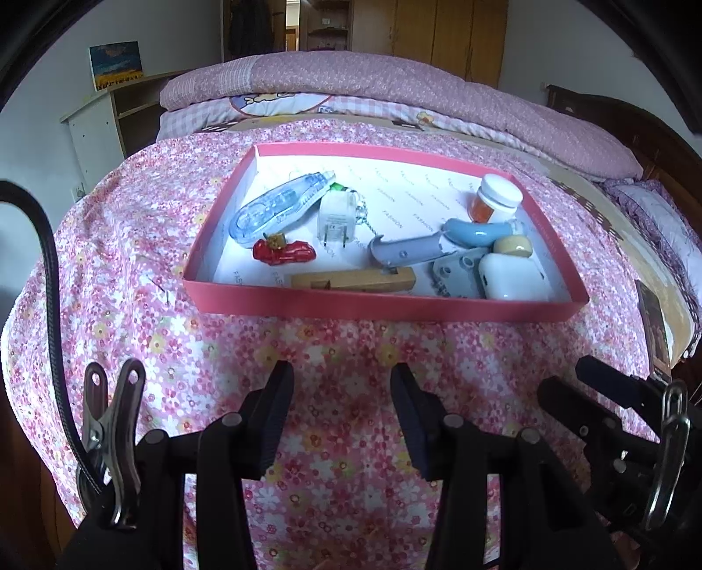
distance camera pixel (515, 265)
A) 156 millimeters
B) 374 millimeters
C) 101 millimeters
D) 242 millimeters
A
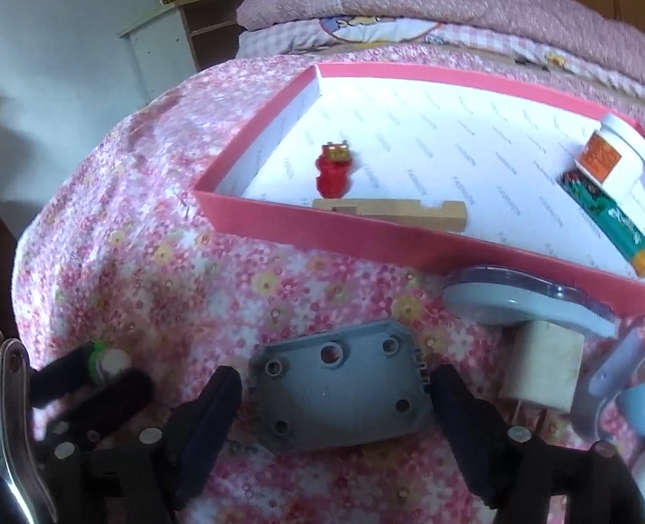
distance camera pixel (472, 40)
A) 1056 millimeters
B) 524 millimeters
B
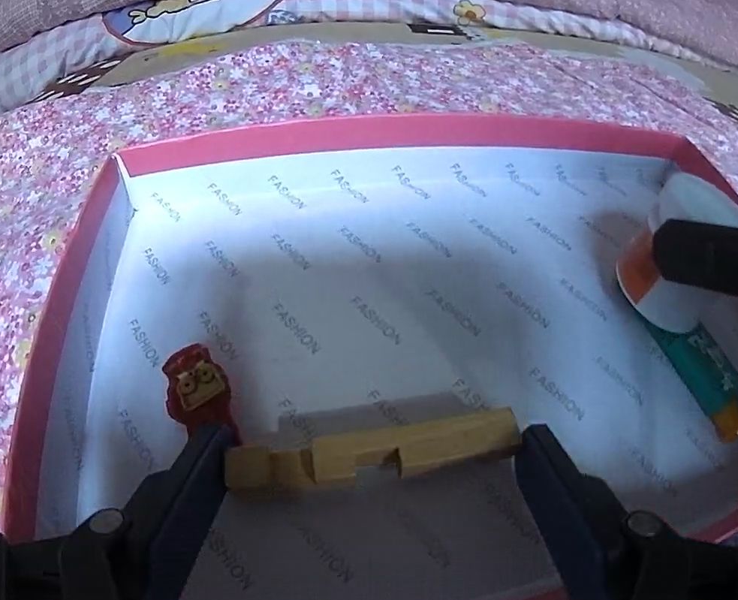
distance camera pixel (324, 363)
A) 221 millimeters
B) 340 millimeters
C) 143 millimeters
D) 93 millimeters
C
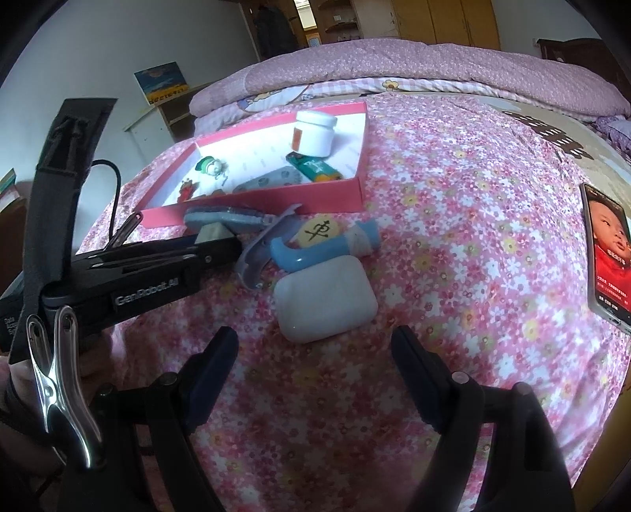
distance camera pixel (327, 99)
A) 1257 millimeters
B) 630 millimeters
B
